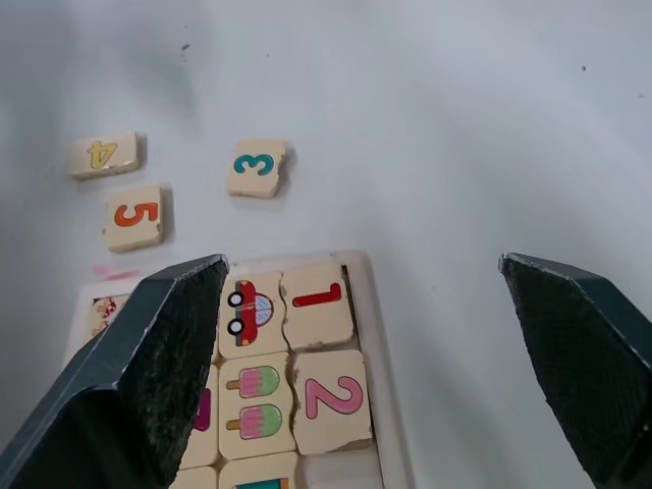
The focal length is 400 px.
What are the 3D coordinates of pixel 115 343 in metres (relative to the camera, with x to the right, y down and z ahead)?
(-0.033, 0.016, 0.061)

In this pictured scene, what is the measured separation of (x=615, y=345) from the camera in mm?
63

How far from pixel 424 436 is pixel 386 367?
0.089 feet

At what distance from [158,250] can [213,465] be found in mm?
96

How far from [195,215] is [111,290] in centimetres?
5.1

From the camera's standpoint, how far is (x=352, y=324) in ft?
0.533

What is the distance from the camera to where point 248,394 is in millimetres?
147

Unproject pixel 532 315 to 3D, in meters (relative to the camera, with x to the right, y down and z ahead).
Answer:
(0.046, 0.017, 0.088)

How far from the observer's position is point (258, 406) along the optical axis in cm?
14.4

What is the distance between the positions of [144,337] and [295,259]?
11.8cm

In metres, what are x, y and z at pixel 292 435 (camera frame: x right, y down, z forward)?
(-0.012, 0.069, 0.140)

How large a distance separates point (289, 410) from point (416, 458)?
0.156 feet

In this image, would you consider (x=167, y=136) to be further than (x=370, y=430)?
Yes

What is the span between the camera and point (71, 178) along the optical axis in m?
0.209

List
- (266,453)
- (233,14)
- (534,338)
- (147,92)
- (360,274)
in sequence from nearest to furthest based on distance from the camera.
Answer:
(534,338) → (266,453) → (360,274) → (147,92) → (233,14)

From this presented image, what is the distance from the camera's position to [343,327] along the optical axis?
15.8 cm

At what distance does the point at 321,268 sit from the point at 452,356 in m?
0.064

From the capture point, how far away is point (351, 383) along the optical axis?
0.148m

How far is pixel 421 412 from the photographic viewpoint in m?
0.146

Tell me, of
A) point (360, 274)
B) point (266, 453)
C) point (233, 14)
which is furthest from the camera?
point (233, 14)

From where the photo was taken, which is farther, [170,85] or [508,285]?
[170,85]

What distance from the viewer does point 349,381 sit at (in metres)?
0.148

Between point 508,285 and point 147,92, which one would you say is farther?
point 147,92
